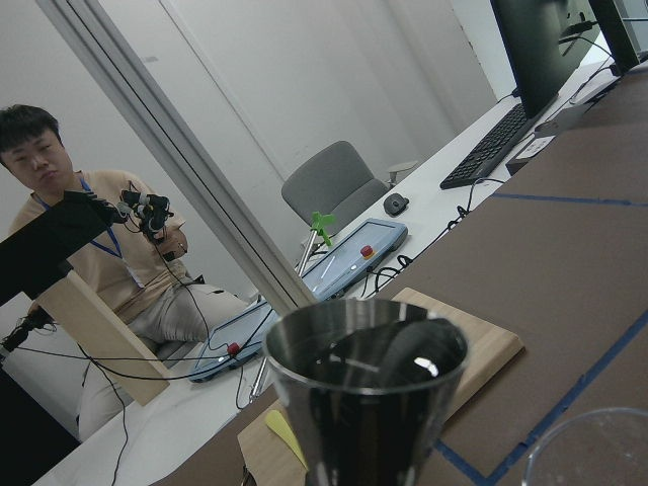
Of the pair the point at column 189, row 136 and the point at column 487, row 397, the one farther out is the point at column 189, row 136.
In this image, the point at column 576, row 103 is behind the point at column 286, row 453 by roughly 0.642 m.
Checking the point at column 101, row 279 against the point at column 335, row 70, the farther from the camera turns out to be the point at column 335, row 70.
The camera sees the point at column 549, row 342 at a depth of 0.489 m.
